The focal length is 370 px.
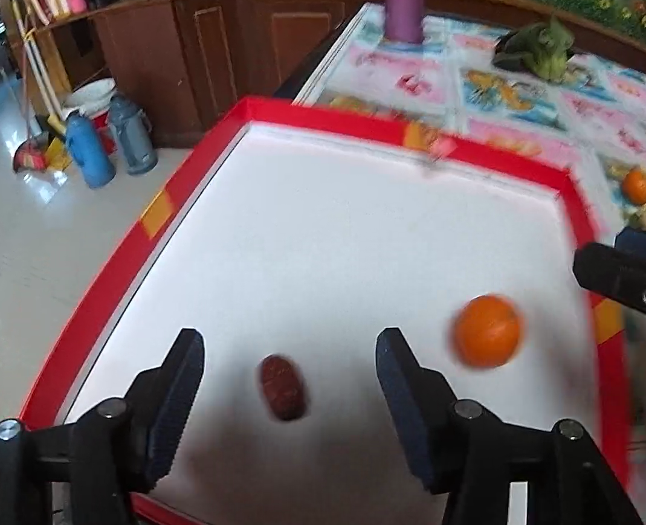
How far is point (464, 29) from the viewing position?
51.8 centimetres

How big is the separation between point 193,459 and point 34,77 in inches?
82.18

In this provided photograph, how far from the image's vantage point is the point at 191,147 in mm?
1549

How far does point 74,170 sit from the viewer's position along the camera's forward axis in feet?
4.991

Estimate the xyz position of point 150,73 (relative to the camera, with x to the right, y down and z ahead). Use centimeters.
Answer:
(-69.8, -77.7, 126.3)

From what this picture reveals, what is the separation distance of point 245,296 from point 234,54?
1430 mm

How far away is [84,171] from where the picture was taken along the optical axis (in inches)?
52.97

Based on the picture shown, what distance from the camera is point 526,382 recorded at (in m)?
0.158

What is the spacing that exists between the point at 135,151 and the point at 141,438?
158.7 cm

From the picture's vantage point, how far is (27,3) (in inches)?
38.82

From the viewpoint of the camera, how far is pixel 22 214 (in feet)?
4.363

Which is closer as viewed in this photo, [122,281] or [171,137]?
[122,281]

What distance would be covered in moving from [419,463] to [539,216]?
223mm

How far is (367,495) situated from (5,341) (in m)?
1.381

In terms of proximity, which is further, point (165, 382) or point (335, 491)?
point (335, 491)

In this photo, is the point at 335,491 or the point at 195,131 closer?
the point at 335,491

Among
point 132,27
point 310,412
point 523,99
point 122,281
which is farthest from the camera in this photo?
point 132,27

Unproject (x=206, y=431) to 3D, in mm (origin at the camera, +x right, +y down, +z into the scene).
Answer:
(-47, 72, 140)

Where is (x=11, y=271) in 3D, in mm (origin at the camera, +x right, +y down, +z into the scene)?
(-1248, 56, 1113)

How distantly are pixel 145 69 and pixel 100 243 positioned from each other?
2.424 ft

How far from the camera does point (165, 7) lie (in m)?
1.020

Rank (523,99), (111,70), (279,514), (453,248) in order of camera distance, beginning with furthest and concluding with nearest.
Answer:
(111,70) > (523,99) > (453,248) > (279,514)

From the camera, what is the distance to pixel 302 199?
0.753ft
